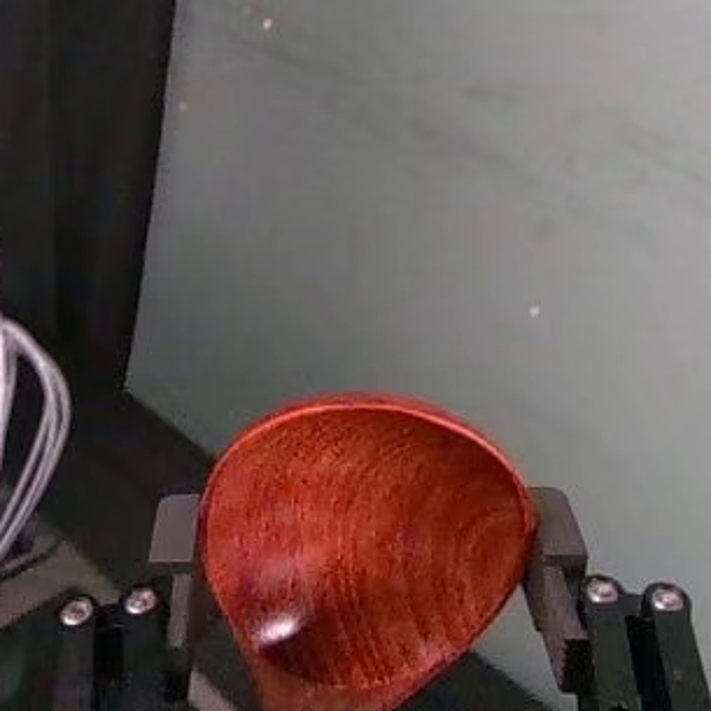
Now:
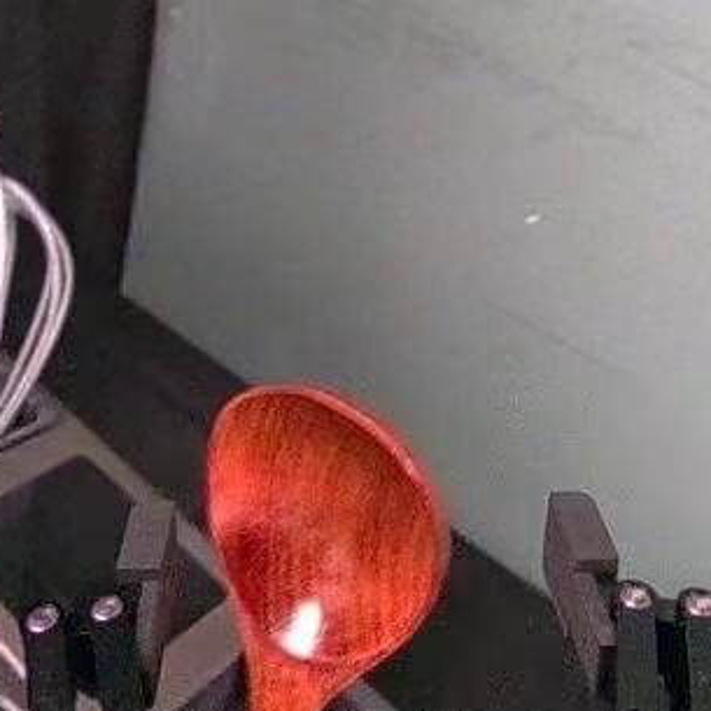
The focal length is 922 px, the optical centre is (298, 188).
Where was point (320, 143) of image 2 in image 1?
[324, 235]
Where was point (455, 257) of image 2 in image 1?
[459, 350]
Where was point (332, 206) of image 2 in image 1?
[336, 297]
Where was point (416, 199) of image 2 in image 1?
[419, 291]
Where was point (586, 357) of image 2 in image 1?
[592, 452]
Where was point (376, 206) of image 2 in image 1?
[380, 298]
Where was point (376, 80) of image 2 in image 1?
[378, 174]
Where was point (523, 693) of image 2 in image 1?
out of view
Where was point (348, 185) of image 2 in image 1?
[352, 277]
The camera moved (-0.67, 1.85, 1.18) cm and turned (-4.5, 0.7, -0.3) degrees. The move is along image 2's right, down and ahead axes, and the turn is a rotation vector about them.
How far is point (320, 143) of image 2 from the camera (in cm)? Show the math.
Match in image 1: (324, 235)
Lens distortion: small
Corrected for the turn = (324, 235) rotated by (4.5, -0.7, 0.3) degrees = (313, 163)
Parallax in y = 163 - 143 = 20 px
Pixels from centre = 163 - 188 = -25 px
Depth = (focal length * move down - pixels from centre * move ahead) / parallax = (922 * 1.85 - (-25) * 1.18) / 20 = (1705.7 - (-29.5)) / 20 = 1735.2 / 20 = 86.8 cm
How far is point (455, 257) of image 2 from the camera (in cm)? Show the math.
Match in image 1: (459, 350)
Lens distortion: small
Corrected for the turn = (459, 350) rotated by (4.5, -0.7, 0.3) degrees = (445, 277)
Parallax in y = 277 - 257 = 20 px
Pixels from centre = 277 - 188 = 89 px
Depth = (focal length * move down - pixels from centre * move ahead) / parallax = (922 * 1.85 - 89 * 1.18) / 20 = (1705.7 - 105.02) / 20 = 1600.68 / 20 = 80.0 cm
